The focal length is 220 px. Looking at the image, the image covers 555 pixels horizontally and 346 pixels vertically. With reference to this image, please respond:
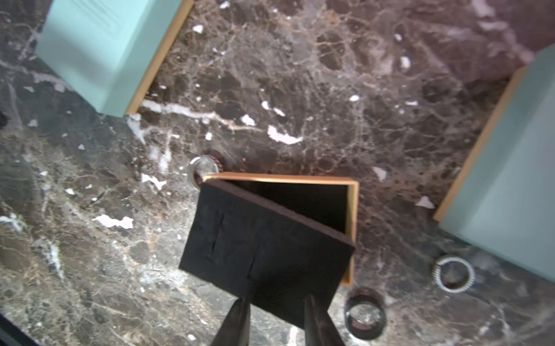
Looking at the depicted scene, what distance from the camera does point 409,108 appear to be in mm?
119

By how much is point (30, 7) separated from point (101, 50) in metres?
0.102

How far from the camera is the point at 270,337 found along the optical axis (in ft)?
0.459

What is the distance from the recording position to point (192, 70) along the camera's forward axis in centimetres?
13.8

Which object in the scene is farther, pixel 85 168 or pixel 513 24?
pixel 85 168

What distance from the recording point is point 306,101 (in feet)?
0.418

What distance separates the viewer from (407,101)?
119 millimetres

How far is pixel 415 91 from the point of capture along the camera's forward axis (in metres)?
0.118

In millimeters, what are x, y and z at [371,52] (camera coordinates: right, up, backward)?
(50, 60, -120)

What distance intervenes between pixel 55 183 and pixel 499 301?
0.299 metres

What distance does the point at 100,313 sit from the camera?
0.163m

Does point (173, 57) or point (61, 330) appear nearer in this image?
point (173, 57)

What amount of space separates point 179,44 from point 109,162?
0.296ft

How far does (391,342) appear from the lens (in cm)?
12.7

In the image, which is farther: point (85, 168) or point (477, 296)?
point (85, 168)

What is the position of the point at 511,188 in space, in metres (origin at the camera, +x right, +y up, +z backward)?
(0.093, -0.006, -0.088)

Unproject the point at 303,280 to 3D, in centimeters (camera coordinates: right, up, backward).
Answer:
(1.1, -4.4, -9.2)

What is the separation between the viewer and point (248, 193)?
10.4 centimetres

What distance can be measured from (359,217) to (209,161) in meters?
0.098

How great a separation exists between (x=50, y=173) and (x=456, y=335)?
11.47 inches

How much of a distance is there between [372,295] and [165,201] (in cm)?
14.4
